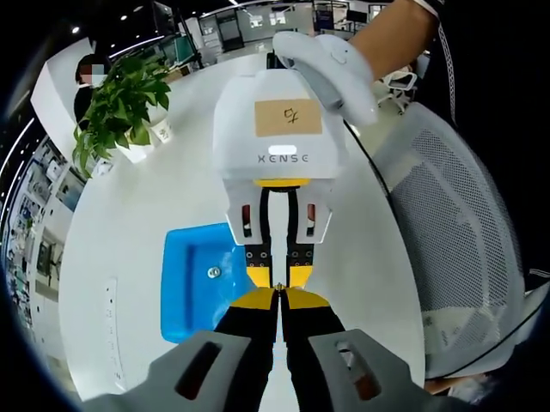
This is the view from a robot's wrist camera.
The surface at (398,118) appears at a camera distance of 1.562 m.
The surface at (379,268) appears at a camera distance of 0.225 m.
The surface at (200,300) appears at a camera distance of 0.231 m.
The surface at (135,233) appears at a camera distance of 0.316 m.
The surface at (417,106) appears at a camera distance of 0.195 m.
